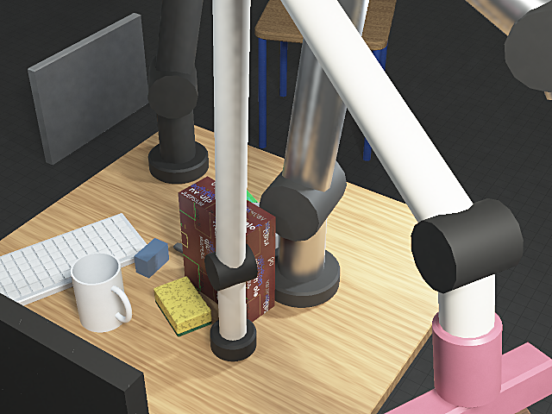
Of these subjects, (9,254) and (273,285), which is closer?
(273,285)

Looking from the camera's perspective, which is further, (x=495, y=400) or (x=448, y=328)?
(x=495, y=400)

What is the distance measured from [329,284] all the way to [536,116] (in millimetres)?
2066

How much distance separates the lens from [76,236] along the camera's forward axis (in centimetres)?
147.0

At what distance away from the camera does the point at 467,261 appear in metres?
0.569

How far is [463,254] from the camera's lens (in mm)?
568

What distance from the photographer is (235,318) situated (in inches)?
48.07

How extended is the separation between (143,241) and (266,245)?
30.6cm

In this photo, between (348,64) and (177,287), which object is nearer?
(348,64)

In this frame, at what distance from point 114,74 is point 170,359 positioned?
1.889 meters

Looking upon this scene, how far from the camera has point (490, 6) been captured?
96.4 cm

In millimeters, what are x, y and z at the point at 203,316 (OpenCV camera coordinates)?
(-117, 176, 1302)

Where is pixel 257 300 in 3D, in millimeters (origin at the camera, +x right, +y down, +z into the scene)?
(-30, 151, 1309)

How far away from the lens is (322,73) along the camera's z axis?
1.102 meters

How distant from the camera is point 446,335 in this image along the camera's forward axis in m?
0.623

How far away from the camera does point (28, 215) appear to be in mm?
2628

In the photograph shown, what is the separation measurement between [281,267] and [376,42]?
4.712 ft
